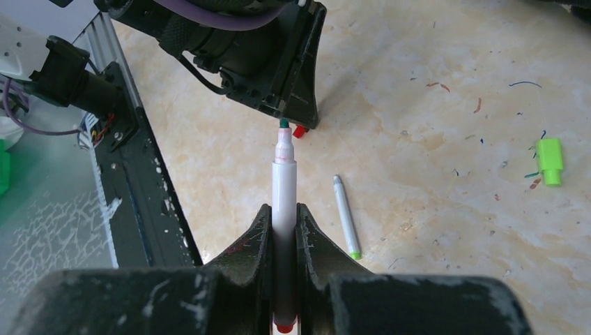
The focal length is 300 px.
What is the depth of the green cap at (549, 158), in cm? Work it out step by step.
Physical size ≈ 3.5 cm
Edges: (547, 139), (554, 186)
Size in pixels = √((554 − 547)² + (186 − 139)²) = 48 px
Distance from the camera = focal length × physical size / size in pixels = 300 × 3.5 / 48 = 21.9 cm
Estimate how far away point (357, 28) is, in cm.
34.6
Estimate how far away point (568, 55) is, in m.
0.242
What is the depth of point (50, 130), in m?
0.624
